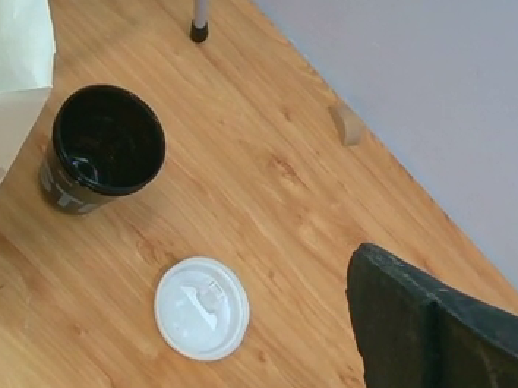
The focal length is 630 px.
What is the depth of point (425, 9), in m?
0.66
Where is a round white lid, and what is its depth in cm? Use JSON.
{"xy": [199, 296], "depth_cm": 57.9}
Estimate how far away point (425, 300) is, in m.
0.10
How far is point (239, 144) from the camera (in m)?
0.68
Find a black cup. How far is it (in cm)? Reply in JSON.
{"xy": [109, 145], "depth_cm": 54.2}
